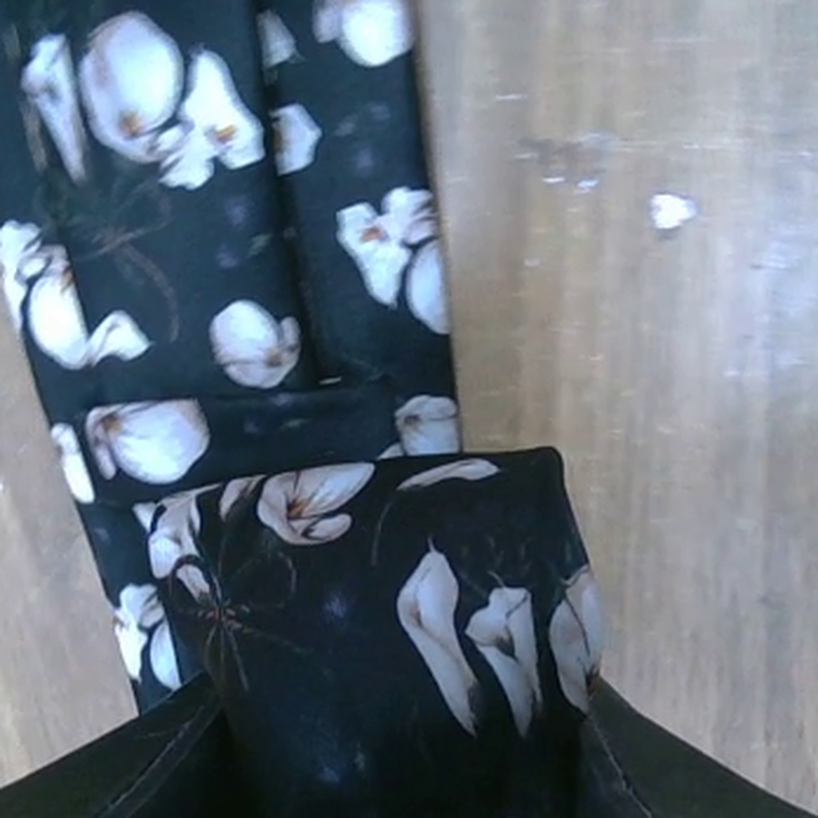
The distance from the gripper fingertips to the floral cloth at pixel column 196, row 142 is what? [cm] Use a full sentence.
The straight-line distance between the gripper tips and the floral cloth at pixel column 196, row 142 is 8.1 centimeters.

